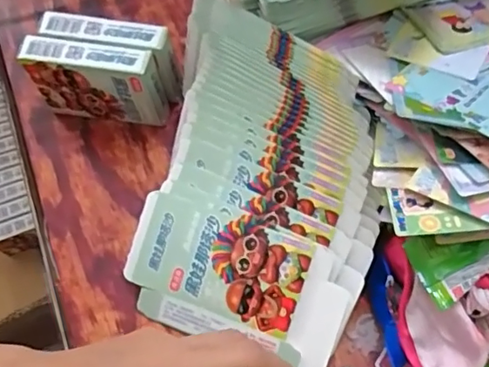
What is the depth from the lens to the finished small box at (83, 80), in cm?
41.3
